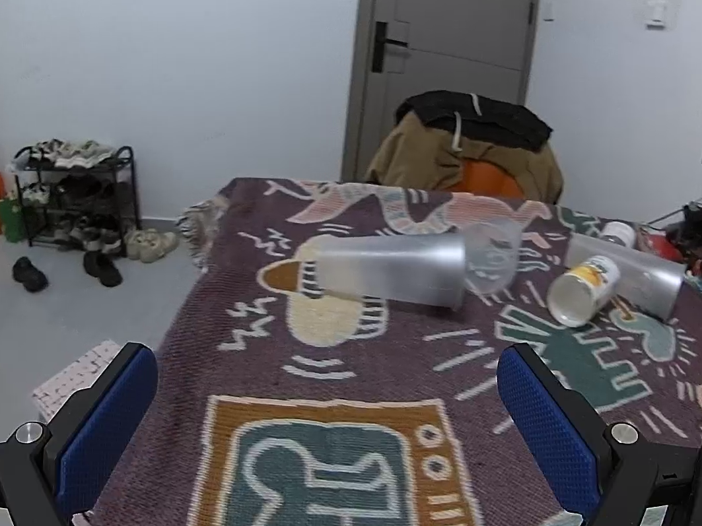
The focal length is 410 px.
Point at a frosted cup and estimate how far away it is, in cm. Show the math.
Position in the image: (418, 269)
Endpoints: (317, 276), (466, 270)
Apparent span = √((466 − 317)² + (276 − 270)²) = 149 px
Physical span ≈ 15.6 cm
Distance from the camera = focal length × physical span ÷ apparent span = 410 × 15.6 ÷ 149 = 42.9 cm
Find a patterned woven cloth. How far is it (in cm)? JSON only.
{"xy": [326, 460], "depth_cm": 24.7}
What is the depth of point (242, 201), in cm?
59.0
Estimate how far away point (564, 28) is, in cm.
141.5
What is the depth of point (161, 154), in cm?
184.2
